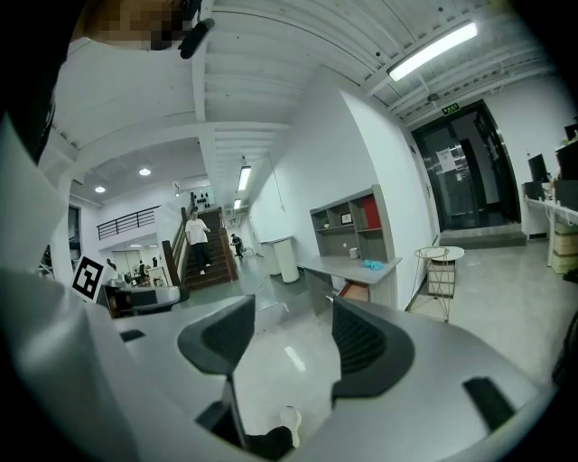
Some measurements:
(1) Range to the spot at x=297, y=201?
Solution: 2.22 m
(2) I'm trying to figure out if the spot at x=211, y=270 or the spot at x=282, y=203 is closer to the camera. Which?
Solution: the spot at x=282, y=203
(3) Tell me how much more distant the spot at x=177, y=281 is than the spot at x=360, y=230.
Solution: 1.42 m
